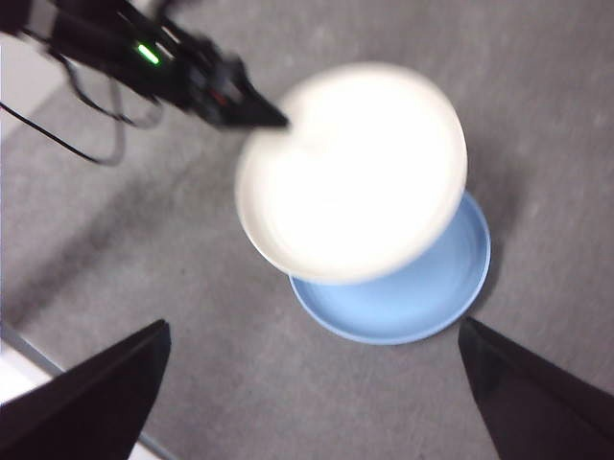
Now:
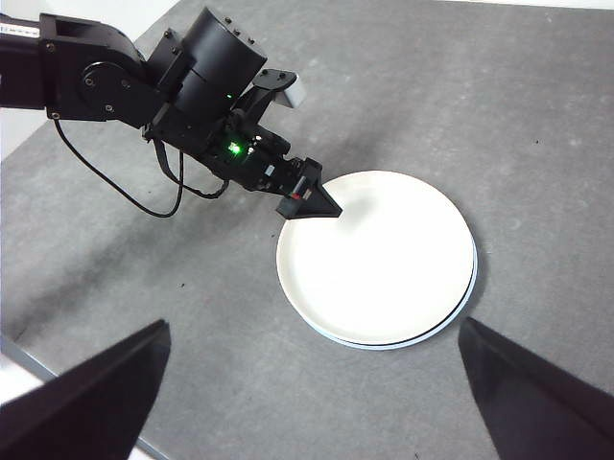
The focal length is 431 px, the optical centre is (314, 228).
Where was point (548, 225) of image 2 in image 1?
[569, 212]
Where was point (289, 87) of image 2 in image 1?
moved
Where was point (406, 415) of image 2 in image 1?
[411, 413]
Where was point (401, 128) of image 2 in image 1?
hidden
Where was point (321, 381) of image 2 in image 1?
[324, 376]
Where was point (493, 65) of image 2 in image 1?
[513, 36]
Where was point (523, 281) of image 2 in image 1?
[540, 272]
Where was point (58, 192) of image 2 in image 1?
[57, 173]
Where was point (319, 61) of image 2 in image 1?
[327, 33]
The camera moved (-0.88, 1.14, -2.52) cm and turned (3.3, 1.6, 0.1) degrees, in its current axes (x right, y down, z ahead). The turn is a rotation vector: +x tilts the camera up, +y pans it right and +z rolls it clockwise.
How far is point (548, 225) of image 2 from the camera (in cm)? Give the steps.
Same point in image 1: (569, 212)
Lens distortion: small
With the camera's turn undone = (569, 212) rotated by (-3.3, -1.6, -0.1) degrees = (553, 236)
Parallax in y = 236 − 225 = 11 px
Pixels from centre = 236 − 228 = 8 px
Depth = (focal length × move down − pixels from centre × move ahead) ÷ parallax = (431 × 1.14 − 8 × (-2.52)) ÷ 11 = (491.34 − (-20.16)) ÷ 11 = 511.5 ÷ 11 = 46.5 cm
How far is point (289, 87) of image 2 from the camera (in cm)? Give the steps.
Same point in image 1: it moved, so can't triangulate
Depth by eye ≈ 37.4 cm
